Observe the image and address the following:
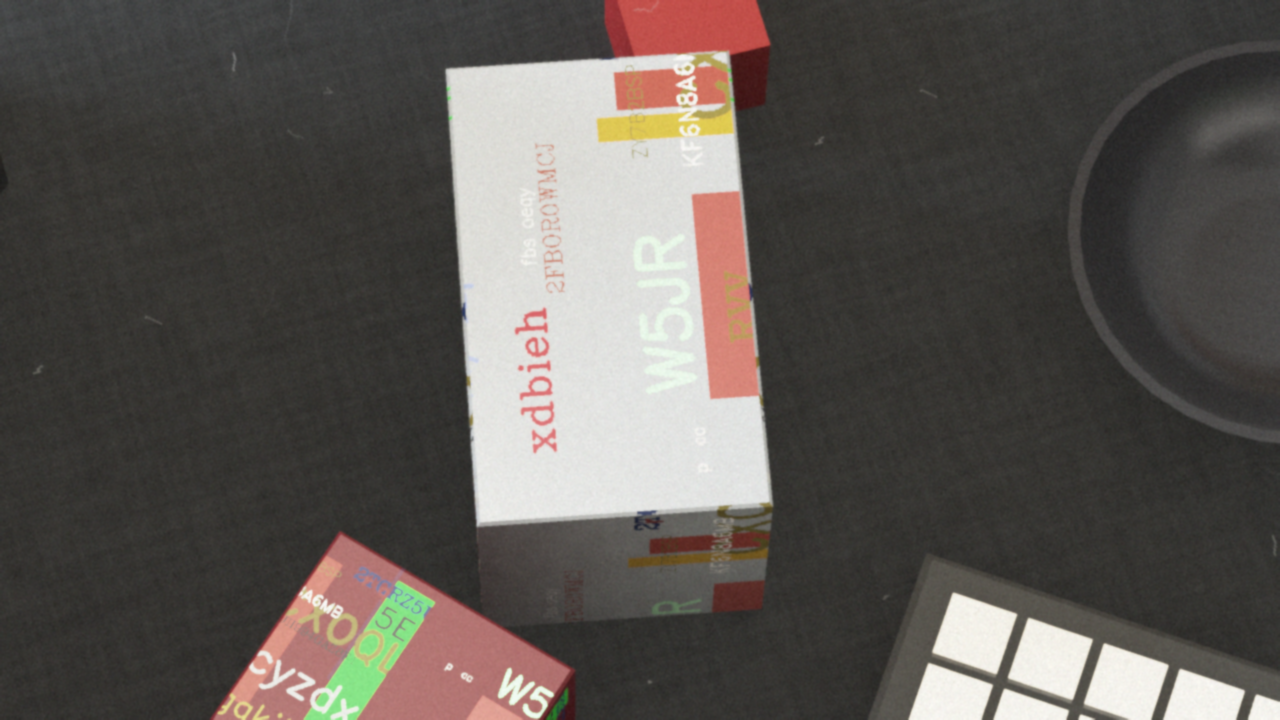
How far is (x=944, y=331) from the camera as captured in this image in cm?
111.5

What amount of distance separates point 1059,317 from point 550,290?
5.81 inches

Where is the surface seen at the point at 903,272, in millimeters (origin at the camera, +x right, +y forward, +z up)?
(66, 1121, 22)

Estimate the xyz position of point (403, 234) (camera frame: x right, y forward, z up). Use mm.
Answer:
(-60, 1124, 32)

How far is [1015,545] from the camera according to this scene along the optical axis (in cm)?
109.3

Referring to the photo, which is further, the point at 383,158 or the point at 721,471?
the point at 383,158

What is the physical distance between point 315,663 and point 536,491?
0.072 metres

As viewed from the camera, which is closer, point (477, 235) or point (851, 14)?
point (477, 235)

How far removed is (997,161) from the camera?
1.134 metres

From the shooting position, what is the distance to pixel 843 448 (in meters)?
1.103

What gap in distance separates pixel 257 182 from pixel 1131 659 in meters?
0.253

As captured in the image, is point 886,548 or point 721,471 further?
point 886,548

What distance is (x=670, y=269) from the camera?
104.3 cm

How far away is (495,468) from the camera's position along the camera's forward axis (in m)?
1.023

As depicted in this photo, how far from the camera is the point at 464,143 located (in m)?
1.055

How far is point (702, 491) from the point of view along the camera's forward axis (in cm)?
102.1

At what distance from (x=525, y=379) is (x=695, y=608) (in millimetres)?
84
